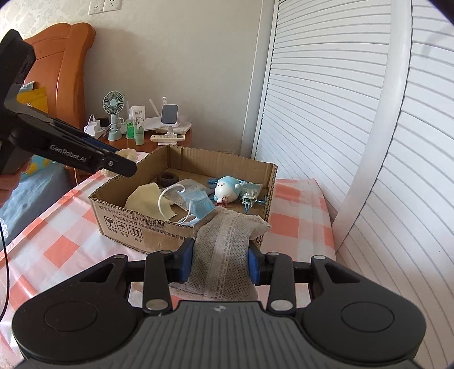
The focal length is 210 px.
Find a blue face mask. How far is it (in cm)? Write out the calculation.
Pixel: (199, 205)
Opposite edges: (187, 206), (206, 193)
Size in pixels = √((206 − 187)² + (206 − 193)²) = 23 px
Physical size ≈ 2.8 cm
Distance from the camera = focal length × physical size ÷ size in pixels = 210 × 2.8 ÷ 23 = 25.6 cm
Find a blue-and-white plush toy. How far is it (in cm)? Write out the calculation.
Pixel: (227, 188)
Opposite edges: (215, 186), (239, 194)
Size in pixels = √((239 − 215)² + (194 − 186)²) = 25 px
Physical size ≈ 4.4 cm
Distance from the camera = focal length × physical size ÷ size in pixels = 210 × 4.4 ÷ 25 = 37.0 cm
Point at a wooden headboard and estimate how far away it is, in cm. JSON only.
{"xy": [59, 82], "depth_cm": 62.5}
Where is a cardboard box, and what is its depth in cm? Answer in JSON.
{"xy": [138, 231], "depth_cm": 27.0}
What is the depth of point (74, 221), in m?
0.331
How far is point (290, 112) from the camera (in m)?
0.678
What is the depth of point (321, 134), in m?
0.501
